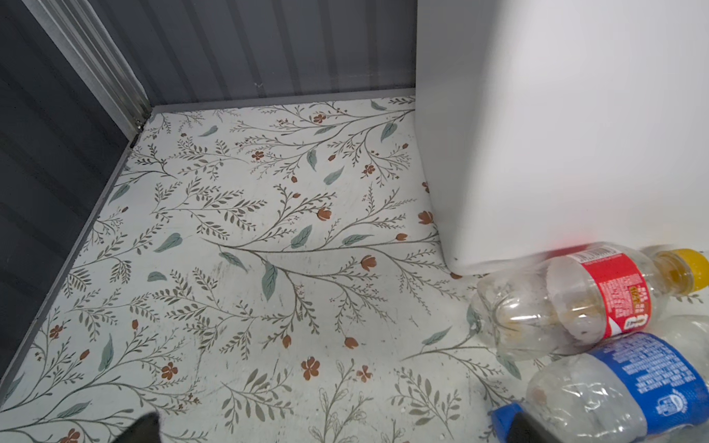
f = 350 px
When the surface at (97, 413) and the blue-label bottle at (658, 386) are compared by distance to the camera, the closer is the blue-label bottle at (658, 386).
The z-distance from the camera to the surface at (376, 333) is 29.9 centimeters.
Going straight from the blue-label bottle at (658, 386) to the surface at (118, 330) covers 42.1 centimeters.
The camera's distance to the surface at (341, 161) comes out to 41.5 centimeters.
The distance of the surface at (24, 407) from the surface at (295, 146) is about 36.1 centimeters.
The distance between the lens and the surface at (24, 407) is 28.8 centimeters.
